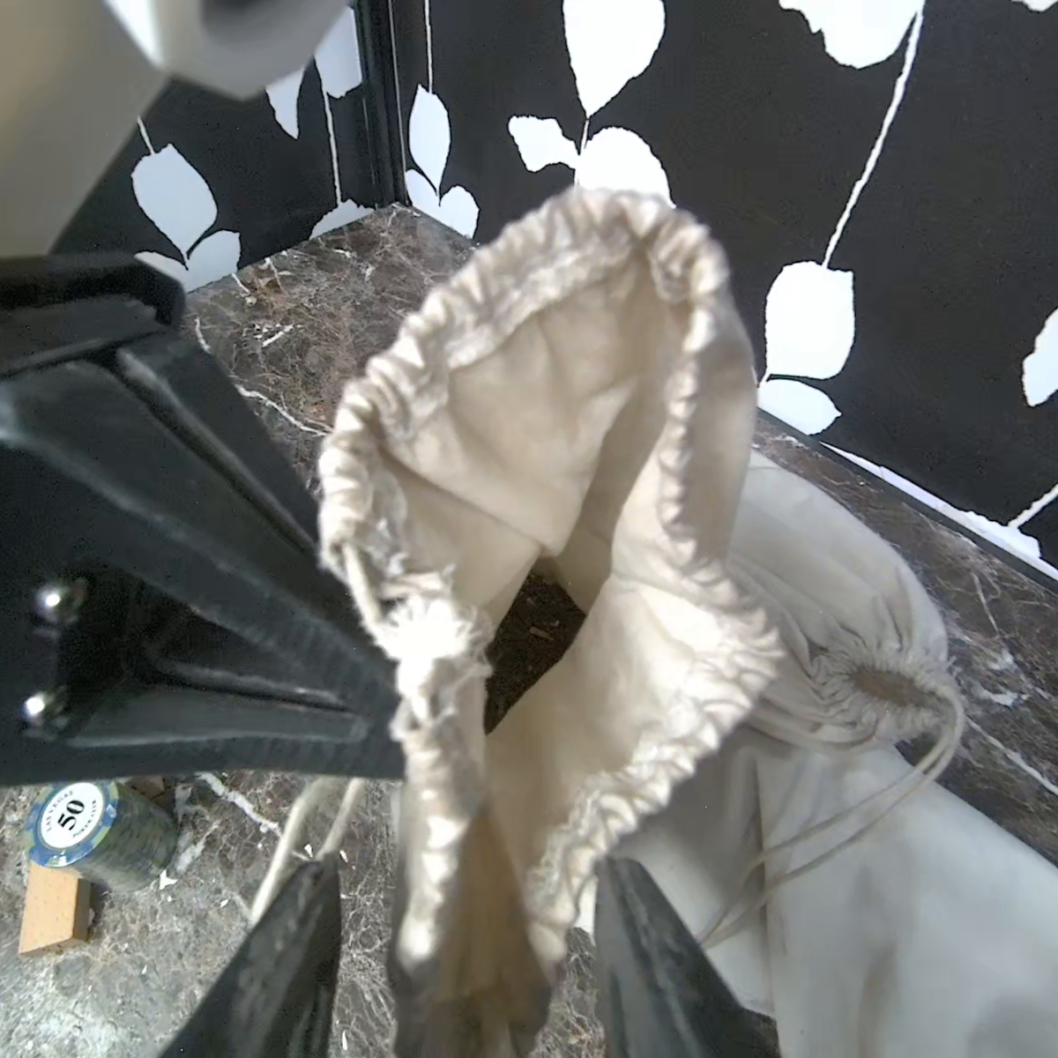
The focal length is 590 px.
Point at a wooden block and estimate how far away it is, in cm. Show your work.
Location: (59, 894)
Opposite edges: (23, 908), (89, 917)
Span in the image = √((89 - 23)² + (917 - 908)²) = 67 px
Real span ≈ 3.2 cm
Depth = focal length · real span / span in the image = 590 · 3.2 / 67 = 28.2 cm
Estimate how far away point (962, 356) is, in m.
0.410
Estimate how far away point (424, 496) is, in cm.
9.2
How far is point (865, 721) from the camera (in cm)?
22.4
